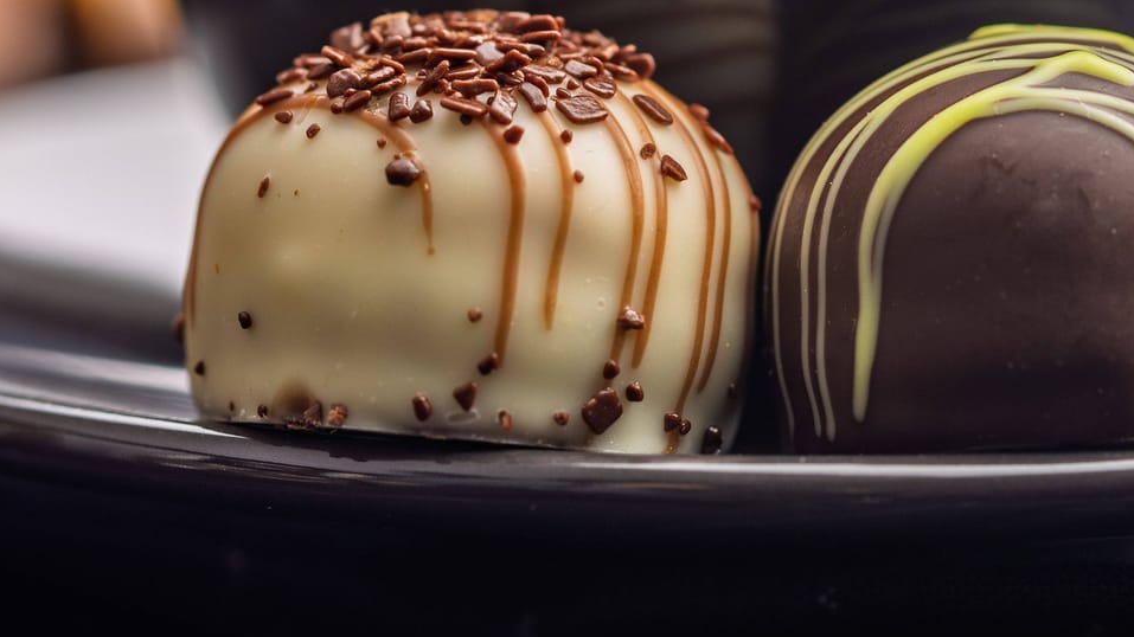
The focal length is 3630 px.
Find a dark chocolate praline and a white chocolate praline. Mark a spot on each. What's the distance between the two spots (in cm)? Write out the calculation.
Dark chocolate praline: at (1043, 257), depth ≈ 17.1 cm
White chocolate praline: at (476, 276), depth ≈ 17.3 cm
Offset across the image ≈ 2.7 cm
Depth offset = 17.3 − 17.1 = 0.2 cm
Total distance = √(offset across the image² + depth offset²) = √(2.7² + 0.2²) = 2.7 cm
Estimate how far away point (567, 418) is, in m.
0.173
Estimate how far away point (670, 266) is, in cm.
17.8
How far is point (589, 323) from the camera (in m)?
0.174
